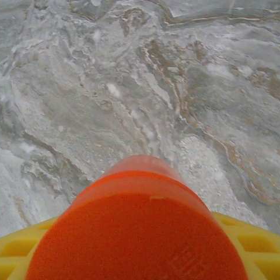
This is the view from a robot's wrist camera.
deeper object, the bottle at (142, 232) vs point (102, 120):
Point (102, 120).
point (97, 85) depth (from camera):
0.37 metres.
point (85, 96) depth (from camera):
0.38 metres.
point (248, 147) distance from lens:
0.27 metres.
